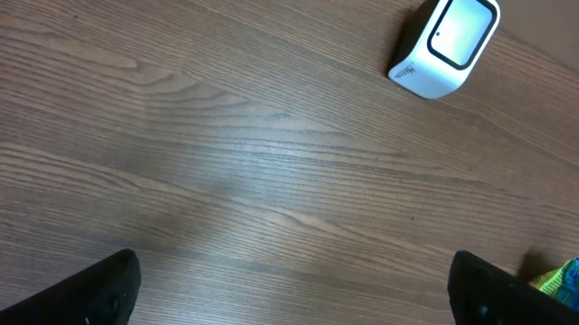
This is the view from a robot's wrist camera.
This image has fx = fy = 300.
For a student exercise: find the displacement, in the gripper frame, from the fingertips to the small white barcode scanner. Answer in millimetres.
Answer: 199 right; 64 up; 331 forward
